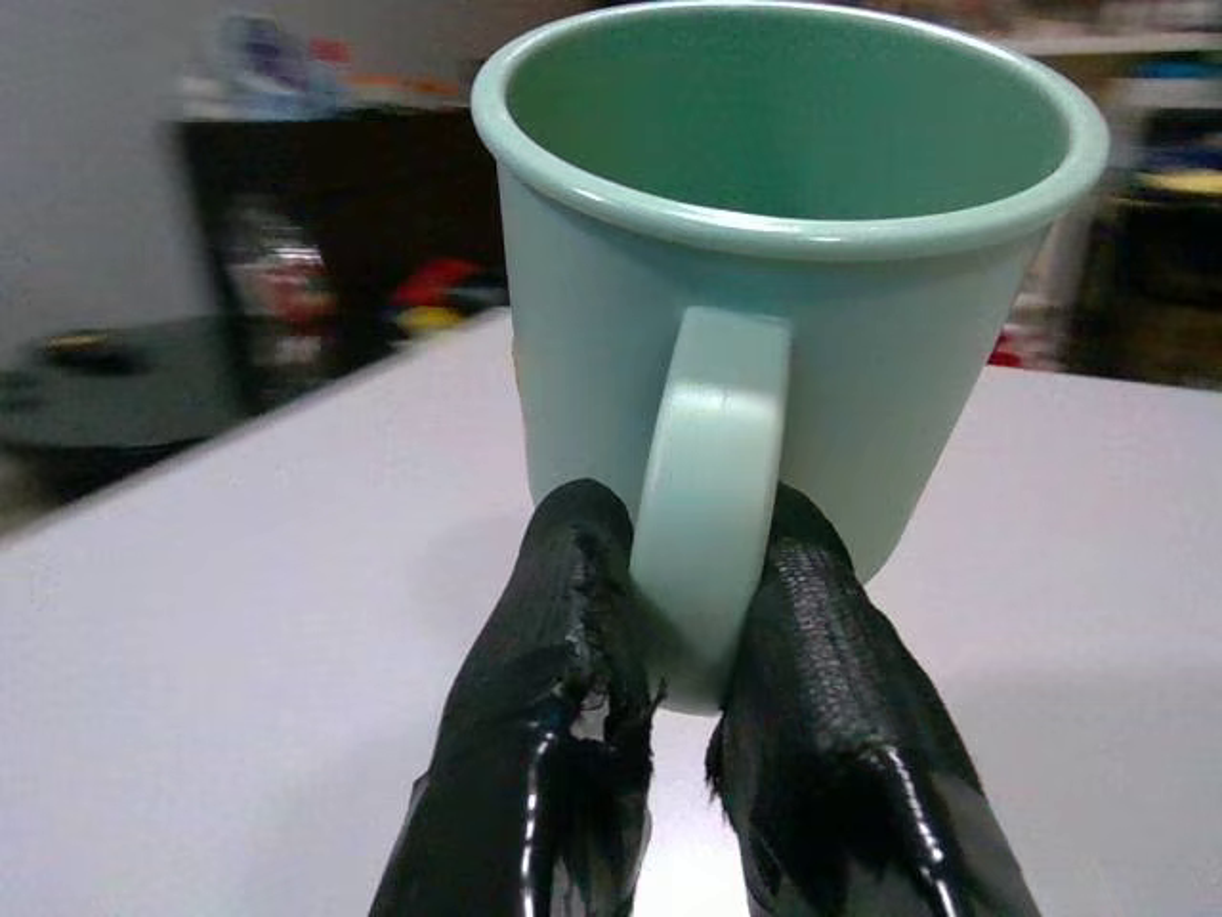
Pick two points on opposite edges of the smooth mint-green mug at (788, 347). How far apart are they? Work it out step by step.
Physical size ≈ 7.4 cm
Endpoints: (501, 190), (946, 434)
Size in pixels = √((946 − 501)² + (434 − 190)²) = 508 px
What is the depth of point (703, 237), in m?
0.079
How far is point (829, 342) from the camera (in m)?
0.087
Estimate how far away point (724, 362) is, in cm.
7.9
